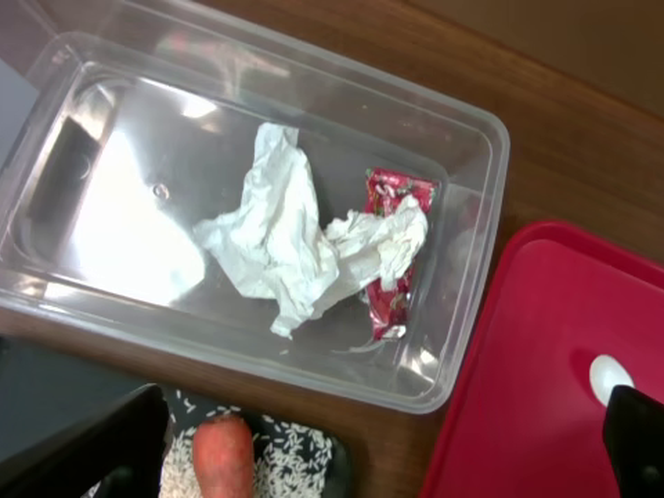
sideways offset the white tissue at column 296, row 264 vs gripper Maybe 63 millimeters left.
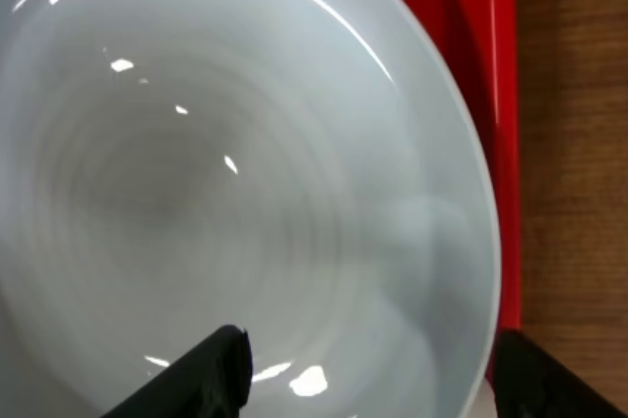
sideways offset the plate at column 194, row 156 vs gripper Maybe 51 millimeters left.
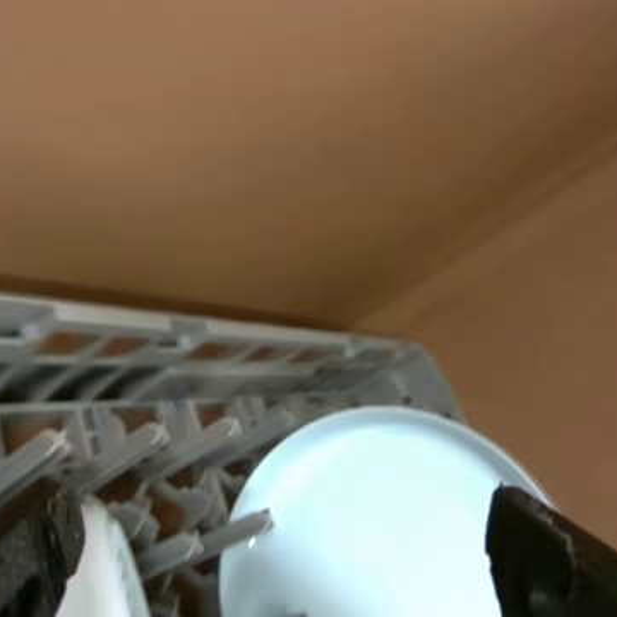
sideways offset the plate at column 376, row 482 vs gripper Maybe 52 millimeters right.
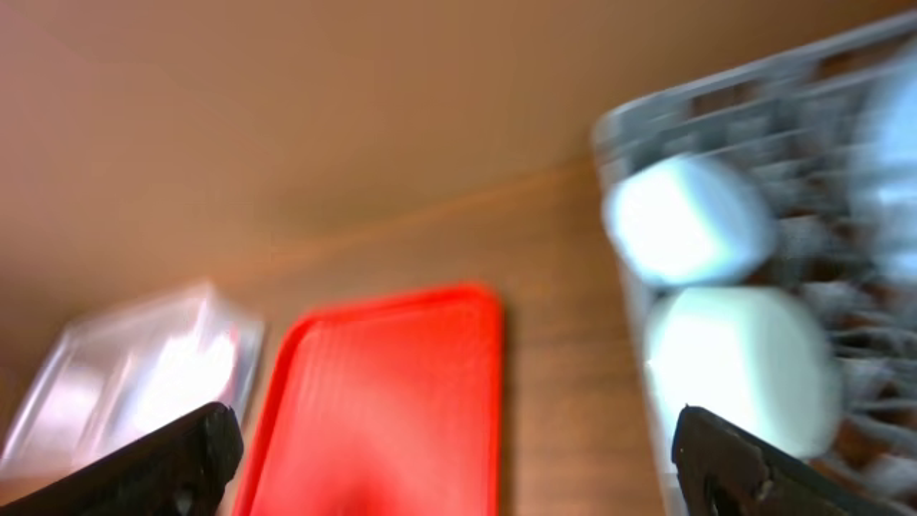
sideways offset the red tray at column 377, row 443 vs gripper Maybe 80 millimeters left.
